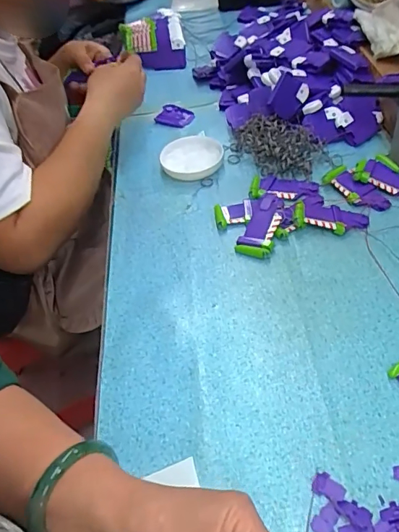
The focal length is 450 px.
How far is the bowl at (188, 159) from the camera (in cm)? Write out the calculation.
Edges: (159, 157), (223, 157)
True size ≈ 9.6 cm
Size in pixels = 223 − 159 = 64 px
Distance = focal length × true size ÷ size in pixels = 450 × 9.6 ÷ 64 = 67.5 cm
